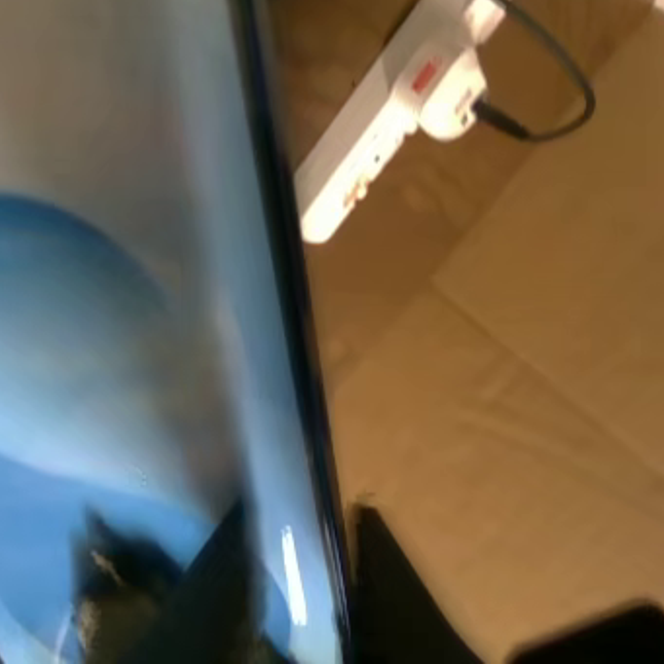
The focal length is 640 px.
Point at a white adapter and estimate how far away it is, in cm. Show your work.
Pixel: (423, 86)
Edges: (316, 242), (489, 0)
Size in the image = sqrt((489 - 316)**2 + (242 - 0)**2) = 297 px
Physical size ~ 18.4 cm
Distance from the camera = focal length * physical size / size in the image = 640 * 18.4 / 297 = 39.6 cm
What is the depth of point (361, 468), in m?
0.795
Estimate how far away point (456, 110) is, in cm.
37.9
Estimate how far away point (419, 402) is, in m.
0.778
